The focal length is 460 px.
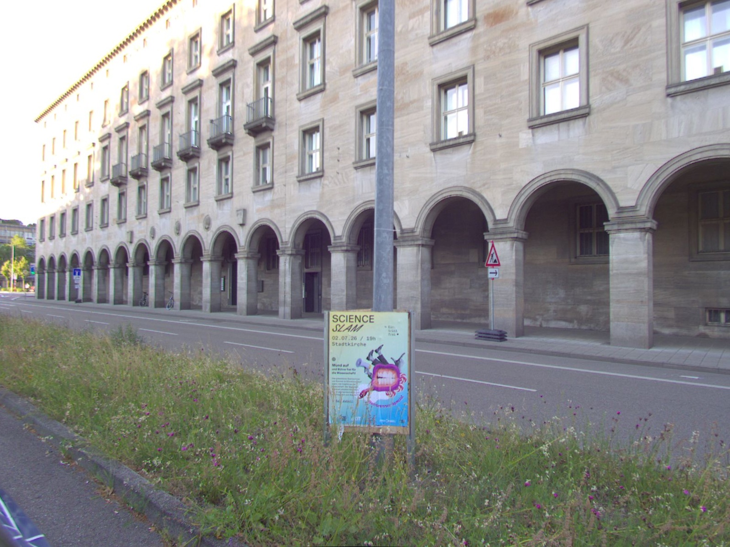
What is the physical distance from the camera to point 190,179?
2864cm

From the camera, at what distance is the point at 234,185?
25.0 m

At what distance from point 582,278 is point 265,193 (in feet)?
49.5

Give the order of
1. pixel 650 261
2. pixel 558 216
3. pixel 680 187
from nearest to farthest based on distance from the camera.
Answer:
pixel 650 261, pixel 680 187, pixel 558 216

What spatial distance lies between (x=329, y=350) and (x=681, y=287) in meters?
11.3

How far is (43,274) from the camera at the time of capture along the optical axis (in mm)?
50641

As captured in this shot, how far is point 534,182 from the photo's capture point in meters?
14.1

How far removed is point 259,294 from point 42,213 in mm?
36214

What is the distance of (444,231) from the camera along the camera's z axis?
66.1 ft

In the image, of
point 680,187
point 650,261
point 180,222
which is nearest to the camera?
point 650,261

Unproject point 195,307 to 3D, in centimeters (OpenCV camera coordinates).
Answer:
(-1280, 245, 3415)

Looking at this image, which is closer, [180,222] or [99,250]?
[180,222]

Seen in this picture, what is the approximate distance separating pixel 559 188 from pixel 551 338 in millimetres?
5930

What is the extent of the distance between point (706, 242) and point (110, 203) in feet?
128

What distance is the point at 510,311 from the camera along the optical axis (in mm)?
14542

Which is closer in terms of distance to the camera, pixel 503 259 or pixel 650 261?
pixel 650 261

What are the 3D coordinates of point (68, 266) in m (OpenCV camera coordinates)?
(-28.47, -0.66, 43.23)

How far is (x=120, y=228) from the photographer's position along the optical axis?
3535cm

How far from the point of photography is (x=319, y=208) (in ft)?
67.1

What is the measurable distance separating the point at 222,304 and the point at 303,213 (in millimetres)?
13465

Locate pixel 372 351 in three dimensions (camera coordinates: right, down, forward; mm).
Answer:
(204, 2001, 12089)

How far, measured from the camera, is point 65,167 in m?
44.7
